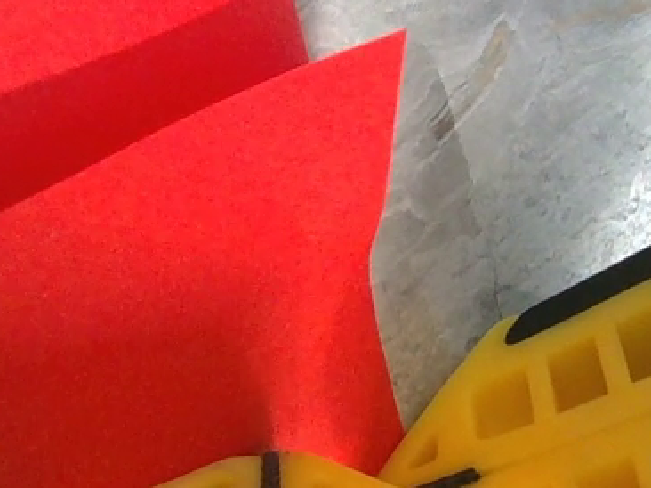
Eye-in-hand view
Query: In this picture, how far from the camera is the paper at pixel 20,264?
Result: ~6.4 centimetres
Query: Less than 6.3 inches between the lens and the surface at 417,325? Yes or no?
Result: Yes
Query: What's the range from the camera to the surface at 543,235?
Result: ~13.7 centimetres
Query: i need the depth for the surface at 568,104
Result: ~13.3 centimetres
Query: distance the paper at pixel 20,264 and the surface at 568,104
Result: ~10.5 centimetres
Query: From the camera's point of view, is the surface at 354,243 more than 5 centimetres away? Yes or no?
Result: Yes
